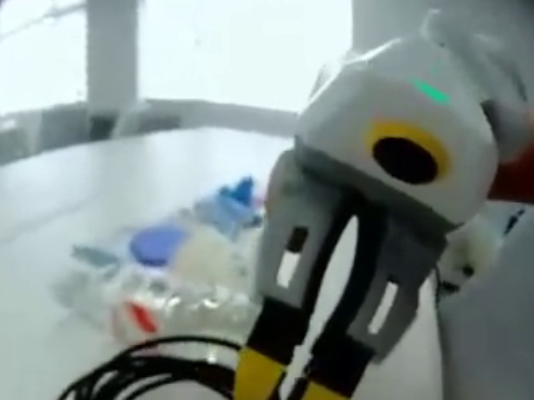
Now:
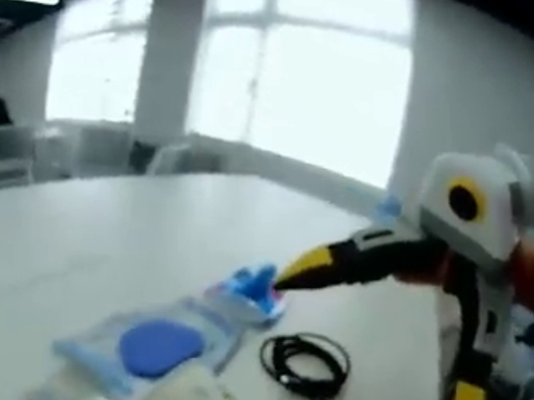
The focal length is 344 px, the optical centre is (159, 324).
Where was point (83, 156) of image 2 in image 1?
[44, 141]
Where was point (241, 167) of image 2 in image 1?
[197, 122]
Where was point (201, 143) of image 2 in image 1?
[156, 106]
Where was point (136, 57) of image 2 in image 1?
[80, 37]
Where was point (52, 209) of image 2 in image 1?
[33, 177]
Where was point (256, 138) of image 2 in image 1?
[209, 93]
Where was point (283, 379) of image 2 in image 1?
hidden
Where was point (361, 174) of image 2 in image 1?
hidden
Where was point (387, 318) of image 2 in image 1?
hidden
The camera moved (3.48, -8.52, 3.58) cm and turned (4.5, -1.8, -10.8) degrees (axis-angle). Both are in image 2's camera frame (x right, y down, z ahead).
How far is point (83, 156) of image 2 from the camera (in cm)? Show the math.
Same point in image 1: (44, 141)
Lens distortion: too large to triangulate
Depth by eye ≈ 240.1 cm
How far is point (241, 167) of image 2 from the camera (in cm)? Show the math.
Same point in image 1: (197, 122)
Lens distortion: too large to triangulate
Depth by eye ≈ 252.2 cm
